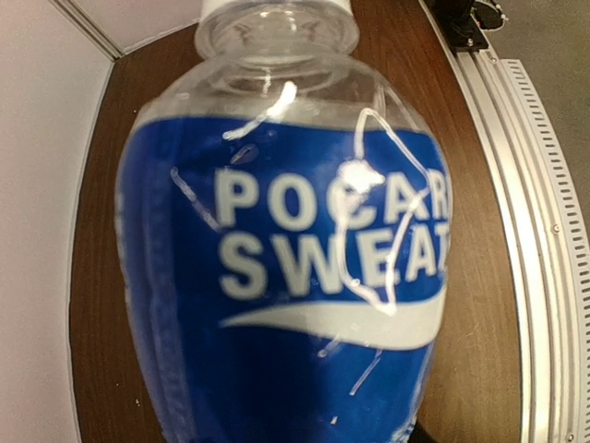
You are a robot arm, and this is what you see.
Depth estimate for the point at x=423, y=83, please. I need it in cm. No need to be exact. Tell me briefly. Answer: 40 centimeters from the camera.
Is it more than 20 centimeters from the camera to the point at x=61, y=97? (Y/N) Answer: Y
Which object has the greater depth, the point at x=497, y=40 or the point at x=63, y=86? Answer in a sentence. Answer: The point at x=63, y=86 is further away.
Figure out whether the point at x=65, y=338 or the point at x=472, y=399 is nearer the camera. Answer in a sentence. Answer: It looks like the point at x=472, y=399 is nearer.
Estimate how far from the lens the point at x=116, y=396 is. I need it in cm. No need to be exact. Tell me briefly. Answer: Roughly 39 centimeters from the viewpoint.
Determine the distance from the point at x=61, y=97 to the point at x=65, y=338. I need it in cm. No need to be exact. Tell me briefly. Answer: Straight line: 49 centimeters.
